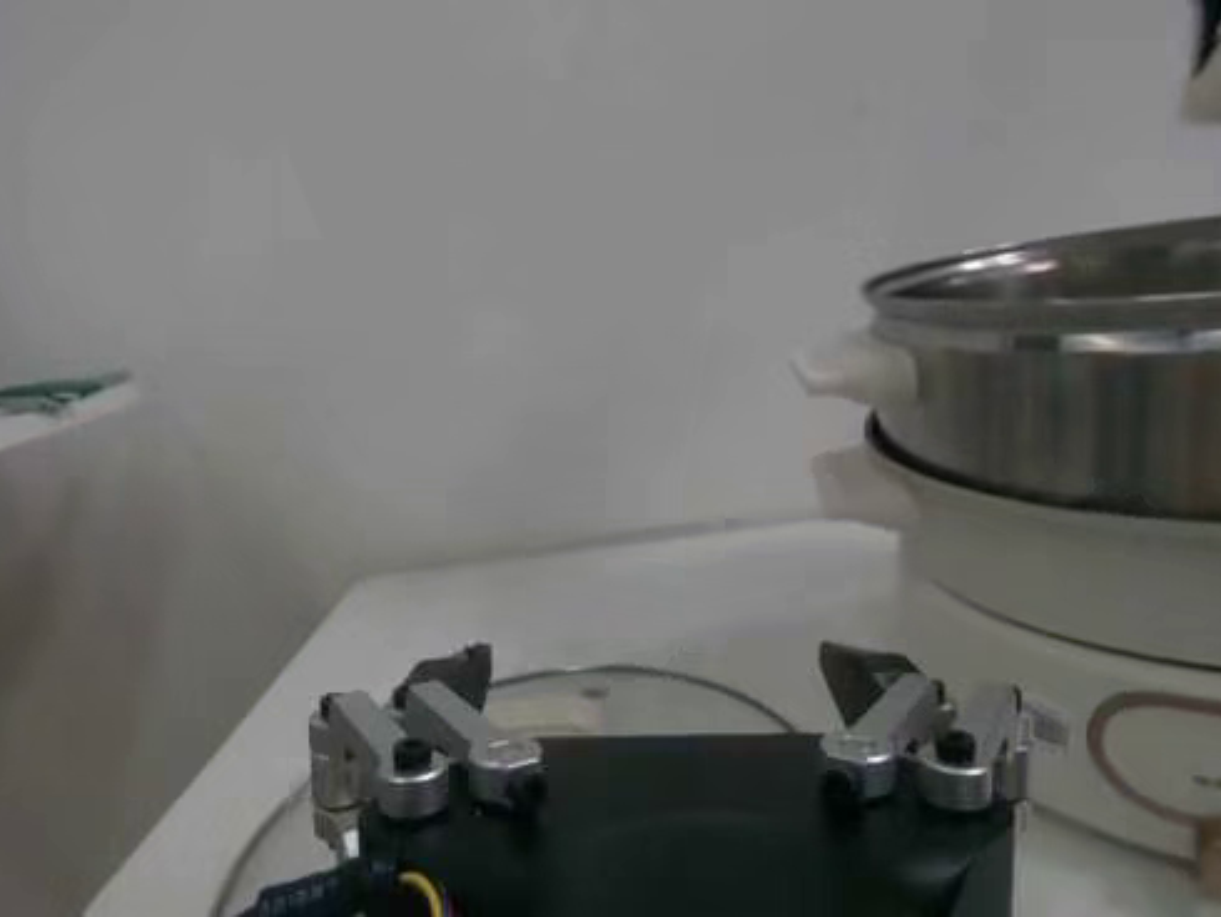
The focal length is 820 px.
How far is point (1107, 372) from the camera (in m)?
0.263
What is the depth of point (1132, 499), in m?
0.272
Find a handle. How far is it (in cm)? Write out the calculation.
Position in the image: (853, 367)
Endpoints: (793, 368), (915, 368)
Apparent size = 915 - 793 = 122 px
Real size ~ 5.2 cm
Depth = focal length * real size / apparent size = 820 * 5.2 / 122 = 35.0 cm
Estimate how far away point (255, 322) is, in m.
0.699
